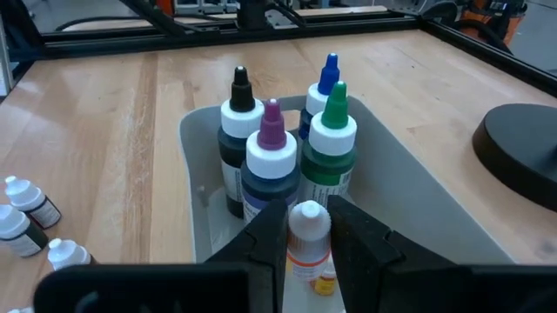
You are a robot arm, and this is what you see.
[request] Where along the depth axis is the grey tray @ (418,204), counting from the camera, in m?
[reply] 0.172 m
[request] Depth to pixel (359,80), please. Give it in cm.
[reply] 41.9 cm
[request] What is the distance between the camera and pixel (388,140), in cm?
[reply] 19.0 cm
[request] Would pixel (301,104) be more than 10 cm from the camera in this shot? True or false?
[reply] True
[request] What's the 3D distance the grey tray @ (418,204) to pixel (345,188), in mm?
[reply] 45 mm
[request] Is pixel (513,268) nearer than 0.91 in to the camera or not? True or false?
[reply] False
